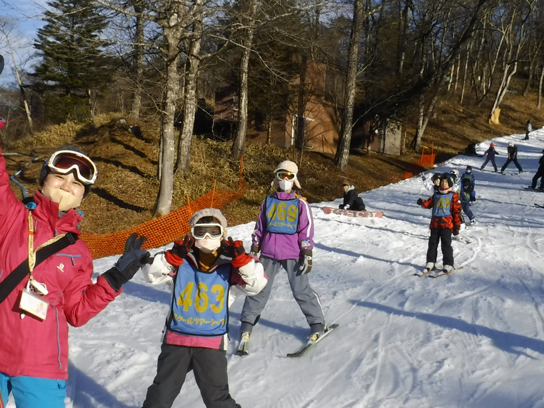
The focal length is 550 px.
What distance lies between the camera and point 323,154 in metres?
26.6

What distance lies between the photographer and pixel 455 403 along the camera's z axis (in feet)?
15.3

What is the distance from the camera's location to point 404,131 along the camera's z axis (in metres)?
32.3

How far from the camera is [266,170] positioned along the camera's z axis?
22.2 metres

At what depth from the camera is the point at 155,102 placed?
1462 centimetres

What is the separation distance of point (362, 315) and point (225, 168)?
1463 cm

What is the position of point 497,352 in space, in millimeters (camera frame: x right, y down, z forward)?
(2412, 1587, 5871)

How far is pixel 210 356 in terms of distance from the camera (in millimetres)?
3407

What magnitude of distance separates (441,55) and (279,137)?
11.7 meters

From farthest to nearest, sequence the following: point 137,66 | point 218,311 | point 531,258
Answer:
point 137,66 → point 531,258 → point 218,311

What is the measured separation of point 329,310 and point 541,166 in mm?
15427

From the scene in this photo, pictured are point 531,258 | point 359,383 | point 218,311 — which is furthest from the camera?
point 531,258

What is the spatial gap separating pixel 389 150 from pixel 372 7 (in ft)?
26.5

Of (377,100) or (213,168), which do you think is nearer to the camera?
(213,168)

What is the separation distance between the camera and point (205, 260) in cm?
345

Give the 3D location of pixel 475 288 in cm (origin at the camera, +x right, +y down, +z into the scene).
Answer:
(314, 130, 848)

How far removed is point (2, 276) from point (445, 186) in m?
7.64

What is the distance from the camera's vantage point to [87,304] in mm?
2716

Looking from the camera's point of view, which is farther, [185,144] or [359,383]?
[185,144]

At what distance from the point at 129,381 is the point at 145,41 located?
10.3 metres

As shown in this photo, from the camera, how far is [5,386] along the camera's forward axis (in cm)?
266

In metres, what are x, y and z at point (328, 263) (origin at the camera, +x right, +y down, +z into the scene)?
(1.03, 1.09, 10.06)

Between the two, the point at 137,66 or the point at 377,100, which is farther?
the point at 377,100
